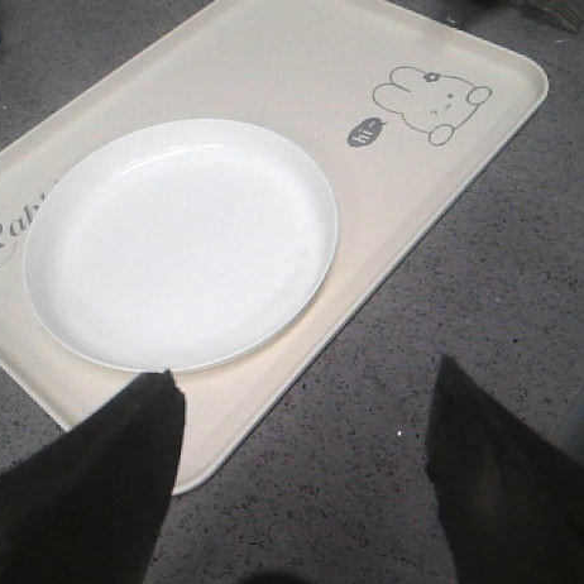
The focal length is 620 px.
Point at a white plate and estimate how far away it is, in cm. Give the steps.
Position in the image: (182, 243)
Edges: (27, 245), (335, 245)
Size in pixels = 335 − 27 = 308 px
Actual size ≈ 18.2 cm
Distance = focal length × actual size ÷ size in pixels = 620 × 18.2 ÷ 308 = 36.6 cm
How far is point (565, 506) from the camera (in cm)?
7.5
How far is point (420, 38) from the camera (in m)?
0.474
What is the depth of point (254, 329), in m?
0.342
